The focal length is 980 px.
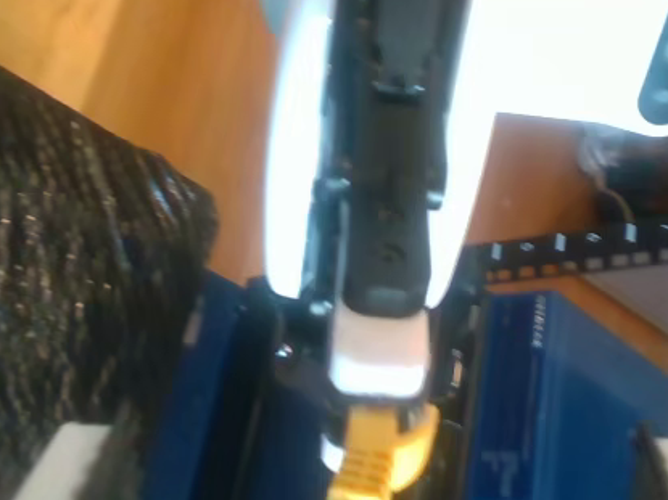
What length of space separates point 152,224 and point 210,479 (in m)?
0.194

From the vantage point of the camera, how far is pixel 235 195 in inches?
73.36

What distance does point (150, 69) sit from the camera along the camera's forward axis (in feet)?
5.661

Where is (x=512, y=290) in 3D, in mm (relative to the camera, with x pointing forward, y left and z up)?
(595, -109, -25)

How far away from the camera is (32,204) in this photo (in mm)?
554

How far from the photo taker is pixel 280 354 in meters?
0.715

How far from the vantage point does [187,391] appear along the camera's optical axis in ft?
2.289

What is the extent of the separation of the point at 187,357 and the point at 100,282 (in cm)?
13.1

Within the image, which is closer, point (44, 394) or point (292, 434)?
point (44, 394)

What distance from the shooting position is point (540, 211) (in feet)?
10.937

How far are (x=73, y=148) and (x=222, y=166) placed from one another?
4.168 feet

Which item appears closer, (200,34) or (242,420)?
(242,420)

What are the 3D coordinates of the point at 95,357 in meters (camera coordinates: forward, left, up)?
(0.584, 0.138, -0.062)

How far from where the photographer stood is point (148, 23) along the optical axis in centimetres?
173.3

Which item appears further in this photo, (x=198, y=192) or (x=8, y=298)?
(x=198, y=192)

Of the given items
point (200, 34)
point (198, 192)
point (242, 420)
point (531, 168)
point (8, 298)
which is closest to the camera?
point (8, 298)

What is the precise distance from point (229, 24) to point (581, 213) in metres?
2.064

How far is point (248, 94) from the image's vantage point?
6.256ft

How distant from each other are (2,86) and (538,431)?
34.8cm

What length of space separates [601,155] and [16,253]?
3393mm

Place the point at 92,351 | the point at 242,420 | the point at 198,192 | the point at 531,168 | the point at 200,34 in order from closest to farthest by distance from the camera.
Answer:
the point at 92,351 → the point at 198,192 → the point at 242,420 → the point at 200,34 → the point at 531,168

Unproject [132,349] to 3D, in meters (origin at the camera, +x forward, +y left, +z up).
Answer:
(0.605, 0.121, -0.060)

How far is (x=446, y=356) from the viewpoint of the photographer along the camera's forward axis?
59.0 cm
